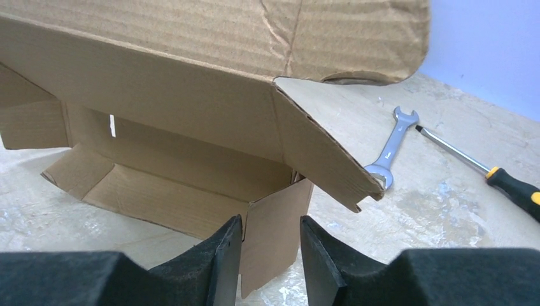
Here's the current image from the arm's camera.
1. If I stand where the camera is, which way do I move my hand to go from the wrench at pixel (377,169) to the yellow-and-black-handled screwdriver at pixel (523,194), left or right? Return JSON.
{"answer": "right"}
2. Which answer, left or right, is the true side of the gripper where the yellow-and-black-handled screwdriver at pixel (523,194) sits in the camera view? Return JSON.
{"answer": "right"}
